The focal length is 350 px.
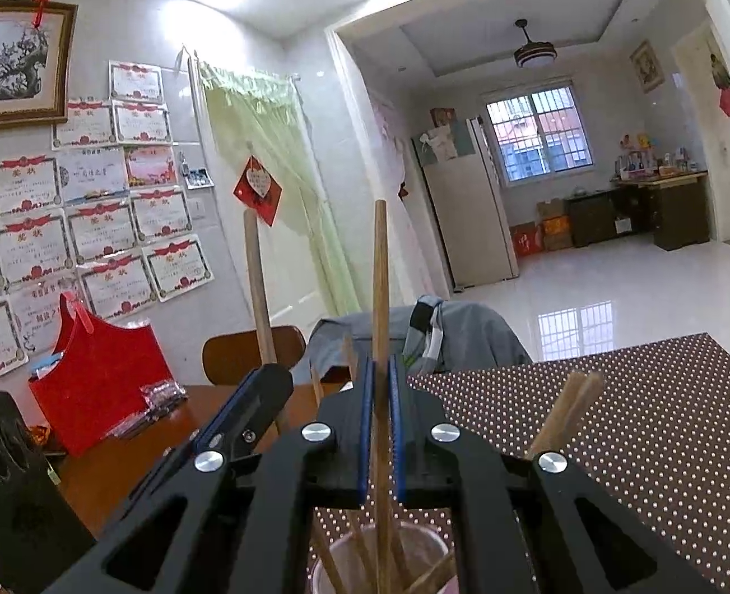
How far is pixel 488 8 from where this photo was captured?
7.188 feet

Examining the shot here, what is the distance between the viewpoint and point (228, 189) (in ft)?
5.240

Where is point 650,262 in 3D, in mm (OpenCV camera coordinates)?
(2710, -287, 2457)

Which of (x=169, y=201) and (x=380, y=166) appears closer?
(x=169, y=201)

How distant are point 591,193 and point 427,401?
4679 mm

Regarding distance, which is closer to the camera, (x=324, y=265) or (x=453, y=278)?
(x=324, y=265)

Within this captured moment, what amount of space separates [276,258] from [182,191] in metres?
0.739

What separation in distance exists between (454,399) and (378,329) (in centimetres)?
40.0

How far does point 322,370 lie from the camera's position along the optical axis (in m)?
0.733

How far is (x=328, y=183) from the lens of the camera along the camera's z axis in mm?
2235

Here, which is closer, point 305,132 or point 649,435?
point 649,435

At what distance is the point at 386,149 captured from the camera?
2449 mm

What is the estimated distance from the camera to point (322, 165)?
2.212 meters

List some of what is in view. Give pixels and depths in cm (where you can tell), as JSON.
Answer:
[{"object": "brown dotted placemat", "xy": [660, 437]}, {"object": "red bag", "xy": [100, 381], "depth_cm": 65.0}, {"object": "grey jacket", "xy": [464, 331], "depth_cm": 63.3}]

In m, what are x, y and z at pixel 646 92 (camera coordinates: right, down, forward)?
(3.516, -2.516, 2.652)

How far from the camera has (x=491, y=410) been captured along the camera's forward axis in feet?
1.389

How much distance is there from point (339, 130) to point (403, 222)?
0.789 metres

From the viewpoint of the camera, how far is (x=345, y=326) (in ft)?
2.565
